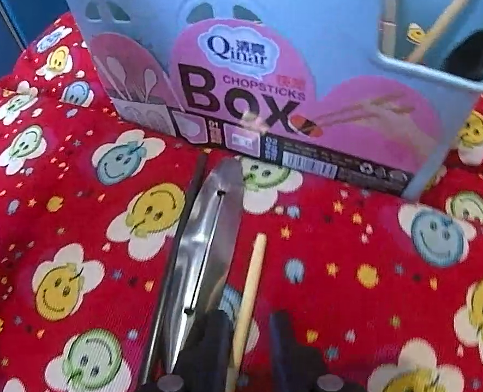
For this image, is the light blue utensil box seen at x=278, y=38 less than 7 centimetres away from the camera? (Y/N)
N
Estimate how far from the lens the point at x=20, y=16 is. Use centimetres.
49.7 centimetres
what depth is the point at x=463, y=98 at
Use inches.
3.7 inches
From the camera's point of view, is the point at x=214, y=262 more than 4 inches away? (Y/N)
Y
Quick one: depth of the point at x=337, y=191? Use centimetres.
14.9 centimetres
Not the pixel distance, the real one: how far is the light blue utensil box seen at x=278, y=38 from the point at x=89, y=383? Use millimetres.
149 millimetres
